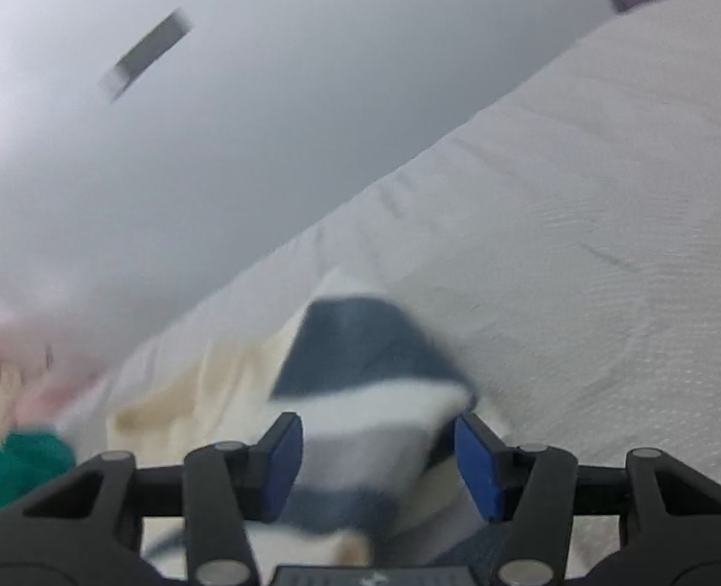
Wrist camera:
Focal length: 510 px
closer to camera: the point at column 95, row 227 or the folded striped sleeve at column 361, row 359?
the folded striped sleeve at column 361, row 359
closer to camera: the point at column 363, row 182 or the point at column 28, row 514?
the point at column 28, row 514
closer to camera: the point at column 188, row 242 or the point at column 712, row 469?
the point at column 712, row 469
closer to camera: the point at column 621, row 107 or the point at column 633, row 366?
the point at column 633, row 366
Estimate the distance that separates the folded striped sleeve at column 361, row 359 and the point at column 621, row 107.
34.5 cm
Let me check the distance from the point at column 633, row 366 to the point at column 363, row 182.
142.4 cm
